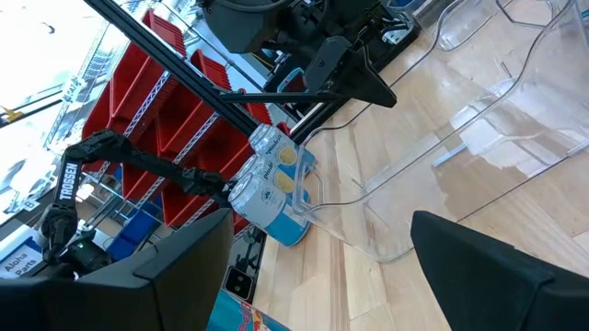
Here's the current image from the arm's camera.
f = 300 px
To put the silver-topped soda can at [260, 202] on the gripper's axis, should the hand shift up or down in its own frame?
down
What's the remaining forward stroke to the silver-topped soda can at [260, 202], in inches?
11.2 in
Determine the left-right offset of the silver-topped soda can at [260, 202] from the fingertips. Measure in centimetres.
6.1 cm left
